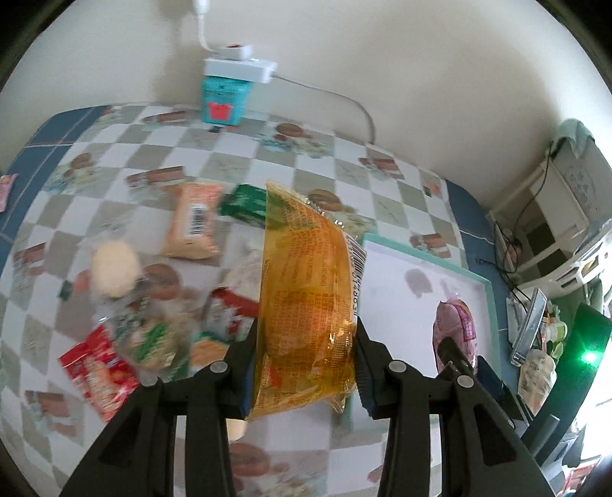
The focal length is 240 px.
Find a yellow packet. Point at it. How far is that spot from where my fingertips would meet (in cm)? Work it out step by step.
Where the fingertips would meet: at (304, 324), depth ~ 13.1 cm
Yellow packet: at (313, 264), depth ~ 9.9 cm
Forward = object depth - fingertip depth = 9.9 - 13.1 = -3.2 cm
Right of the fingertips ~ 0.4 cm
Down from the fingertips ~ -3.4 cm
Distance = sqrt(forward**2 + right**2 + down**2) = sqrt((-3.2)**2 + 0.4**2 + (-3.4)**2) = 4.7 cm
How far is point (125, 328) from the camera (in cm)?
18.2
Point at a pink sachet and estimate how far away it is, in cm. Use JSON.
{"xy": [453, 316], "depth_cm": 17.1}
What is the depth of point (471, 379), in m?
0.064
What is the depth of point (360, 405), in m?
0.218
